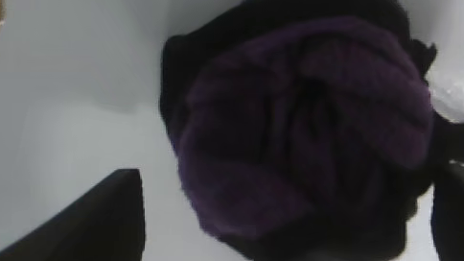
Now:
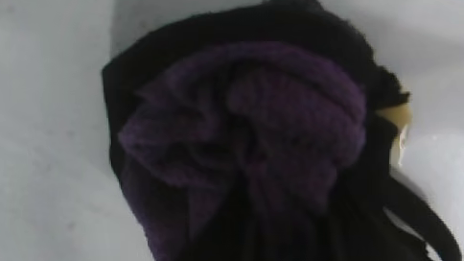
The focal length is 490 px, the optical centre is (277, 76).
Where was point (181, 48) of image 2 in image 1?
moved
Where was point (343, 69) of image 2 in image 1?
moved
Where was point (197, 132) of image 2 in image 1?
moved
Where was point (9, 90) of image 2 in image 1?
out of view
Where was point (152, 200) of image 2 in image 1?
moved
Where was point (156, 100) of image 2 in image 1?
moved
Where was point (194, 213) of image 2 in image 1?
moved
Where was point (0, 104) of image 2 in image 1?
out of view
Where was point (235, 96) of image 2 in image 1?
moved
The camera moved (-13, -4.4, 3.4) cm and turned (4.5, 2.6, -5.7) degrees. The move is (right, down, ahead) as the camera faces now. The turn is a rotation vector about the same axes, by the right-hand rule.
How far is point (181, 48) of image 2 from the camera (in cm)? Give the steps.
In image 1: it moved, so can't triangulate
Estimated depth ≈ 12.5 cm
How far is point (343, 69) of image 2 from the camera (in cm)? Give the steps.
In image 1: it moved, so can't triangulate
Estimated depth ≈ 11.0 cm
